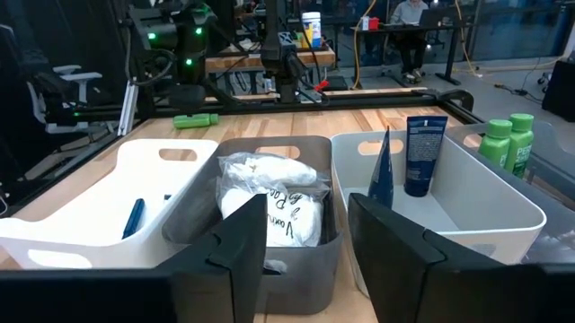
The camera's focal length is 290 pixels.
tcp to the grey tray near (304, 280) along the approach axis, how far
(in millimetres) 69
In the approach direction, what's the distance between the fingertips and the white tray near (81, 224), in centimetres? 18
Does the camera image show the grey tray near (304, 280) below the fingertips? Yes.
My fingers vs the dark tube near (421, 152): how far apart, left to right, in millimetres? right by 151
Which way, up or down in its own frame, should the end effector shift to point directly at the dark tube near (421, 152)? down
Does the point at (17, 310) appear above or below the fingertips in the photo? Below.
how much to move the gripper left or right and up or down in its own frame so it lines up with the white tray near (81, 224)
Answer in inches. left by 9 and down by 5
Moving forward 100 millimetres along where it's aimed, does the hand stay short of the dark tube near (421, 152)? Yes.
